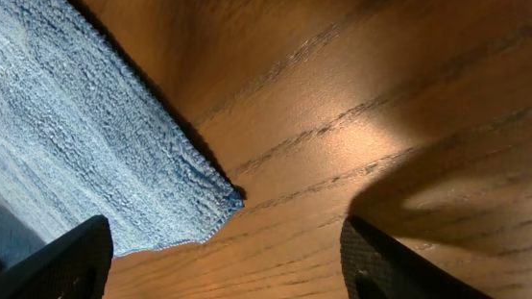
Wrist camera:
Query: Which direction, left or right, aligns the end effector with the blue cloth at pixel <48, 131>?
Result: left
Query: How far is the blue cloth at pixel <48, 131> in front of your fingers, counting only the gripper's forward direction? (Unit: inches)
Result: approximately 2.7 inches
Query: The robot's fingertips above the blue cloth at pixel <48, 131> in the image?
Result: no
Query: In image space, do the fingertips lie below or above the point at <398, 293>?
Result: above
